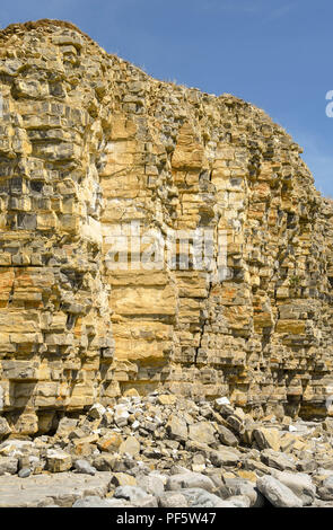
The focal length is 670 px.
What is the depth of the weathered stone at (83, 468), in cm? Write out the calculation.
Edges: (73, 466), (96, 471)
Real span ≈ 35.3 cm
Span in the image = √((96 − 73)² + (471 − 466)²) = 24 px
Distance from the camera = focal length × real span ÷ span in the image = 670 × 35.3 ÷ 24 = 985.5 cm
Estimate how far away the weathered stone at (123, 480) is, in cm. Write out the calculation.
Edges: (111, 480), (135, 478)
Real span ≈ 35.0 cm
Span in the image = √((135 − 111)² + (480 − 478)²) = 24 px
Distance from the camera = focal length × real span ÷ span in the image = 670 × 35.0 ÷ 24 = 977.1 cm
